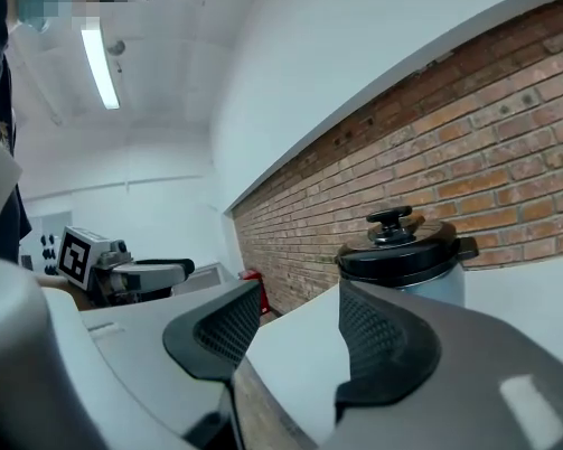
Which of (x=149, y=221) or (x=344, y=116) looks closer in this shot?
(x=344, y=116)

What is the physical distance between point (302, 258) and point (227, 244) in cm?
177.0

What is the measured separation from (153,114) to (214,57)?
1451 millimetres

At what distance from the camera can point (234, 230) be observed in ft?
8.857

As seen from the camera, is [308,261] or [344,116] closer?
[344,116]

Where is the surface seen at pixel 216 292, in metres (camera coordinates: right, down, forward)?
(-0.033, 0.035, 0.085)

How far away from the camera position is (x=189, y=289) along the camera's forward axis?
7.609ft

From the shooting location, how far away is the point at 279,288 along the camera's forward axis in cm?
166.7

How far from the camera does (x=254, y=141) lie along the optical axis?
1166mm

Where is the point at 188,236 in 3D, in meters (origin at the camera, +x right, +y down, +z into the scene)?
(-1.391, 0.202, 2.430)

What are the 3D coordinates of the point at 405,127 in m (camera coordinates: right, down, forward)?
(0.434, -0.333, 0.437)

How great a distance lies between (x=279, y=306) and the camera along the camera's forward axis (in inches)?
70.10

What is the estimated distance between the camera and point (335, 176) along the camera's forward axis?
30.78 inches

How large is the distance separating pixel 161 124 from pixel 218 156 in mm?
1394

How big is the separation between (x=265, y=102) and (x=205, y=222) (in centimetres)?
210.4

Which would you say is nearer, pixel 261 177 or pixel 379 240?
pixel 379 240

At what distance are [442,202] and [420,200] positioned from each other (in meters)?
0.078

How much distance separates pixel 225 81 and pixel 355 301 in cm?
251.9

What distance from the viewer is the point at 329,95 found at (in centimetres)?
52.4

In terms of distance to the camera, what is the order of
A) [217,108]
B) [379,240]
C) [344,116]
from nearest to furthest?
[379,240], [344,116], [217,108]

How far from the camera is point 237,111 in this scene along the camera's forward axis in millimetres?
1385

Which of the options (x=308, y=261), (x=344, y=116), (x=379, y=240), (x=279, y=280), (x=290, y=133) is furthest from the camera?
(x=279, y=280)

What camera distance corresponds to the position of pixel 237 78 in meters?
1.283
